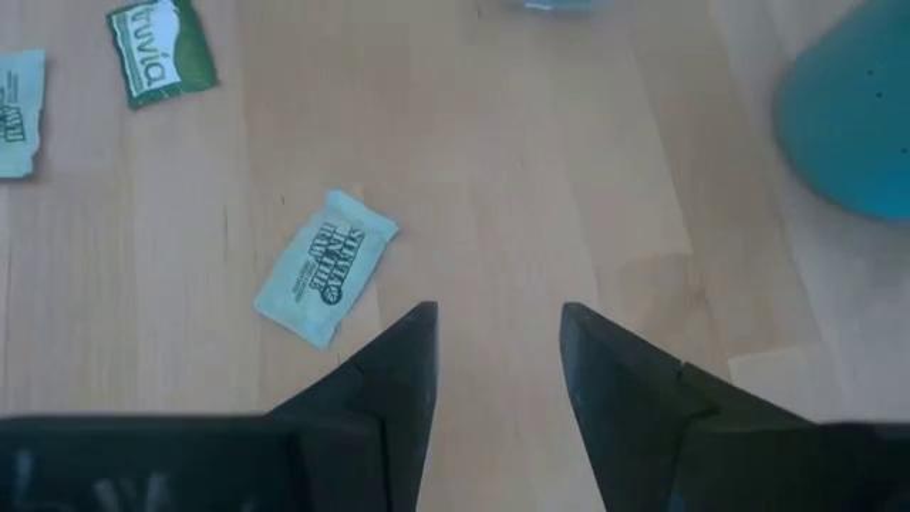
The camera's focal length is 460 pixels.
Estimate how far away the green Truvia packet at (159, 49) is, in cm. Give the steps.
Real size ~ 3.8 cm
Edge pixels: (119, 60), (206, 37)
Apparent size = sqrt((206 - 119)**2 + (60 - 37)**2) = 90 px
Depth = focal length * real size / apparent size = 460 * 3.8 / 90 = 19.4 cm
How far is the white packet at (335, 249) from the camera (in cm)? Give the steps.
Real size ~ 5.7 cm
Edge pixels: (288, 327), (363, 204)
Apparent size = sqrt((363 - 288)**2 + (327 - 204)**2) = 144 px
Depth = focal length * real size / apparent size = 460 * 5.7 / 144 = 18.2 cm
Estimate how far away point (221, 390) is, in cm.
17.2
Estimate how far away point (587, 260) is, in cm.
19.9
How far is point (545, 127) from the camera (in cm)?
21.4
